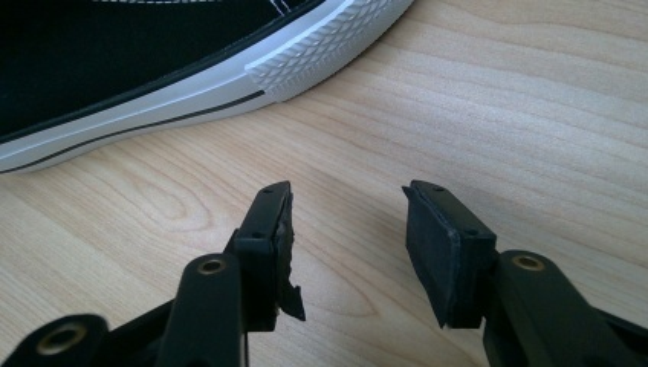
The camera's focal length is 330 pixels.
Operator: Is the spot at pixel x=630, y=146 more than 200 mm from where the picture was taken?
Robot: no
Operator: Between the spot at pixel x=469, y=240 and the spot at pixel x=107, y=135, which is at greater depth?
Robot: the spot at pixel x=107, y=135
Operator: Is the spot at pixel x=103, y=58 at less than 200 mm from the camera?
Robot: yes
Operator: What's the distance from my viewpoint to the spot at pixel x=90, y=168?
Robot: 159 mm
Operator: Please report the distance between the lens and the spot at pixel x=479, y=190.
Robot: 121 mm
Operator: What depth does the camera see the spot at pixel x=245, y=87 at?
Robot: 125 mm
Operator: distance from the spot at pixel x=90, y=168 to the spot at pixel x=245, y=87?
Robot: 94 mm
Operator: Length of the straight line joining the spot at pixel x=479, y=190 and the spot at pixel x=107, y=135?
Robot: 156 mm
